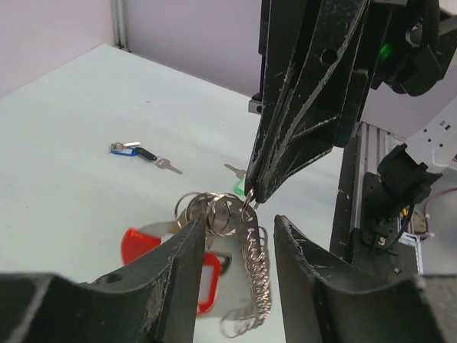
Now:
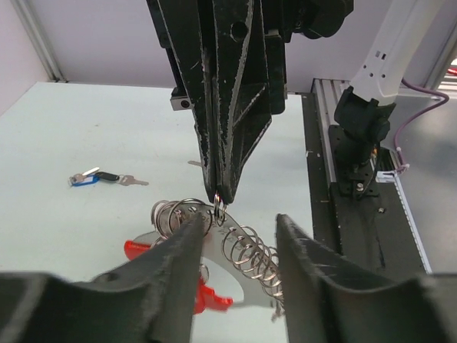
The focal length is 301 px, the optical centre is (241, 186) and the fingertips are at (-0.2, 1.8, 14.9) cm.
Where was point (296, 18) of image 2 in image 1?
[393, 71]
